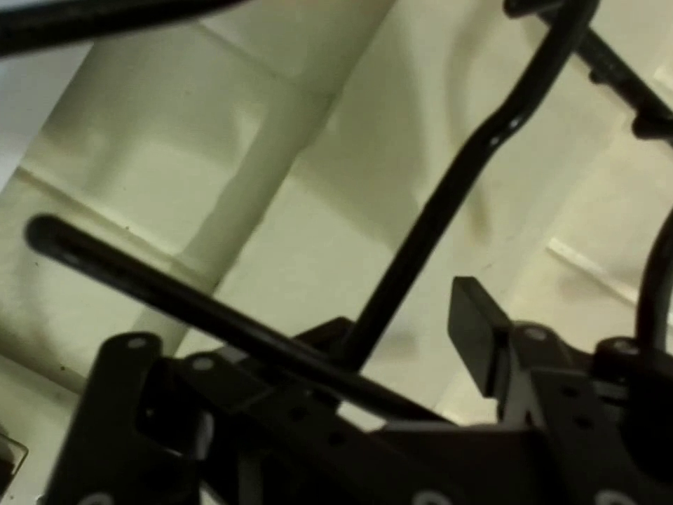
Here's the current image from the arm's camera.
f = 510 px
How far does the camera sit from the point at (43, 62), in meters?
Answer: About 0.147 m.
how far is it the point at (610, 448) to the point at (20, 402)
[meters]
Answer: approx 0.182 m
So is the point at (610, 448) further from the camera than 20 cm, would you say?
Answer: no
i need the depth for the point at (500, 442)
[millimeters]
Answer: Around 94 mm.
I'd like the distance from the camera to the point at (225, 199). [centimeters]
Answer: Its depth is about 19.5 cm.
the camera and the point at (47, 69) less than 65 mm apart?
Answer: no
